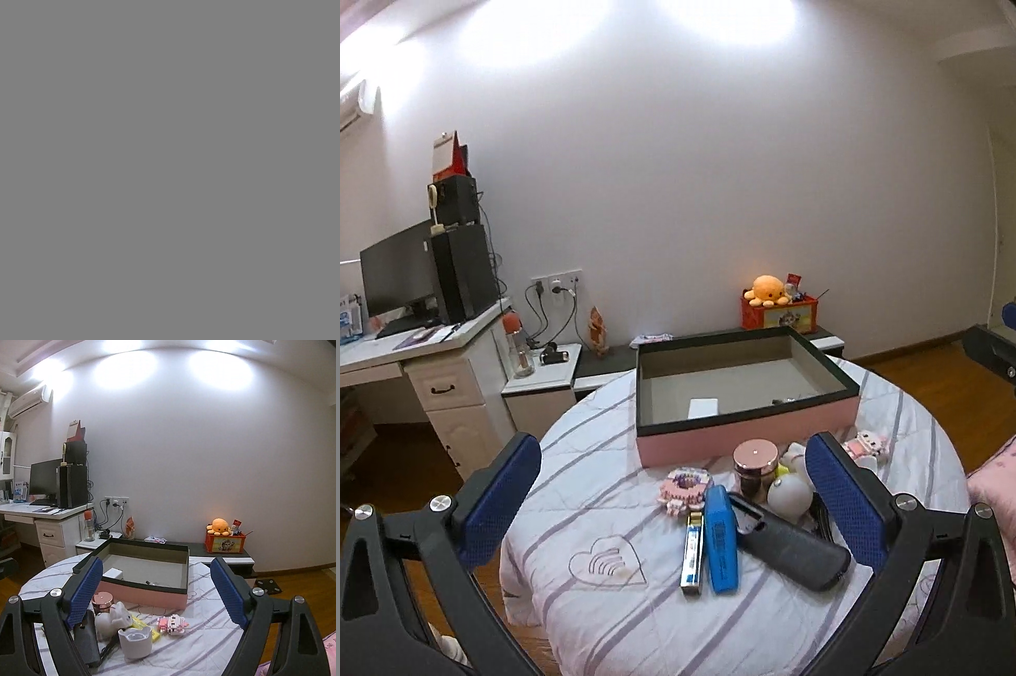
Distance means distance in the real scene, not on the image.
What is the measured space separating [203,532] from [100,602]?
133.1 cm

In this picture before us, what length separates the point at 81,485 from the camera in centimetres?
131.8

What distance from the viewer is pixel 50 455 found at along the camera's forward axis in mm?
1457

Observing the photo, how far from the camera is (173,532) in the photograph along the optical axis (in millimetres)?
1517

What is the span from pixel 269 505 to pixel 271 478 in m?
0.27

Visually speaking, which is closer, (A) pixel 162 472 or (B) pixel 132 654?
(B) pixel 132 654

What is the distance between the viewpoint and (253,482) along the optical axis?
1396 millimetres

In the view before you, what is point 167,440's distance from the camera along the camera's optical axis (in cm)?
138.2

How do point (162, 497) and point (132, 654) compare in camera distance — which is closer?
point (132, 654)

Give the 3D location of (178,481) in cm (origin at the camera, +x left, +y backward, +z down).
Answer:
(-9.7, -143.7, -23.9)

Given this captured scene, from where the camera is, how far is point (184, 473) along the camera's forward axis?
4.670 ft

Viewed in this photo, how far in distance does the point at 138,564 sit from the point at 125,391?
1614 millimetres

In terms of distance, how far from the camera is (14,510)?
102.7 cm

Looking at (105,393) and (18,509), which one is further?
(105,393)

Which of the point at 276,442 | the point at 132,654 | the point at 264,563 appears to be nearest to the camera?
the point at 132,654

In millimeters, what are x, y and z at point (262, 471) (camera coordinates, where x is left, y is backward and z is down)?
(-920, -1371, -358)

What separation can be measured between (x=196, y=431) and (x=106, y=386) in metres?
1.07

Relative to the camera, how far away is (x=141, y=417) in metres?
1.35

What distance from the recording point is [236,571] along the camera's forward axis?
3.784ft

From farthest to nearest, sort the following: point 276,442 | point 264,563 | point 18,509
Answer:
1. point 264,563
2. point 276,442
3. point 18,509

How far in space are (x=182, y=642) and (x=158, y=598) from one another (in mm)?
114

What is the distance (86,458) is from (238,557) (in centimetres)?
159.9

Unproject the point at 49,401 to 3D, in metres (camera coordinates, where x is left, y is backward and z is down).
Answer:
(1.449, -1.343, -1.390)
